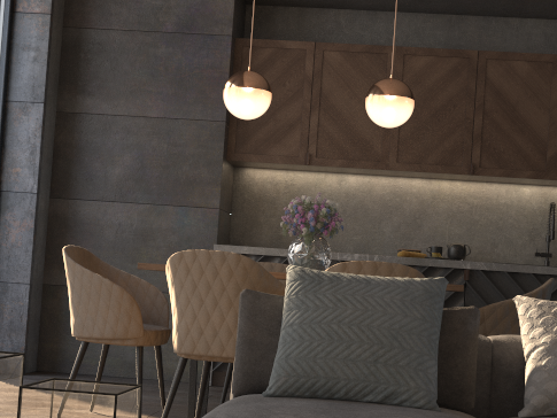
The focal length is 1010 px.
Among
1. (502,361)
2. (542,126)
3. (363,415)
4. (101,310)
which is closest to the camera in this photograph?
(363,415)

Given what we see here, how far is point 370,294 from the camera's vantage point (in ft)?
10.3

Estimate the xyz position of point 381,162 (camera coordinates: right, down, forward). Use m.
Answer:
(0.72, -0.32, 7.02)

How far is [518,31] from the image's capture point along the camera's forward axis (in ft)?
24.1

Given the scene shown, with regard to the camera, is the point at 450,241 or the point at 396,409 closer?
the point at 396,409

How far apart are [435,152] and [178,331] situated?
10.7ft

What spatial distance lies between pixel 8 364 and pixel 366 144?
562cm

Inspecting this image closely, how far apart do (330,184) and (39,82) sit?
2138mm

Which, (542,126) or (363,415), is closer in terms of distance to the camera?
(363,415)

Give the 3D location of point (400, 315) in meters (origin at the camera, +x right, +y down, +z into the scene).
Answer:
(0.37, 0.33, 3.09)

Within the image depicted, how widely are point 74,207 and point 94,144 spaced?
0.46 m

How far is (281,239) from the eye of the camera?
24.3 feet

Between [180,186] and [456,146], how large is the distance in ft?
6.29

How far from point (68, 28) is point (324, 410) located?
5065 millimetres

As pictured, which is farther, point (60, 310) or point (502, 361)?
point (60, 310)

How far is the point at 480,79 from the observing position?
6.98m

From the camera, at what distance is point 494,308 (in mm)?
4489

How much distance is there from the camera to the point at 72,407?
1499 mm

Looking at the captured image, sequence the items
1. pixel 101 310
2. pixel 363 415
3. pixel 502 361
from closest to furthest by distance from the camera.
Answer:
pixel 363 415, pixel 502 361, pixel 101 310

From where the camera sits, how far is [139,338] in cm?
476

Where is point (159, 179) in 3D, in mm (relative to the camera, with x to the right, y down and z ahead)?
(-821, -199, 7044)

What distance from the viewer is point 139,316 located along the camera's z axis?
474cm

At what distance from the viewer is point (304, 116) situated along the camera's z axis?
23.3 feet
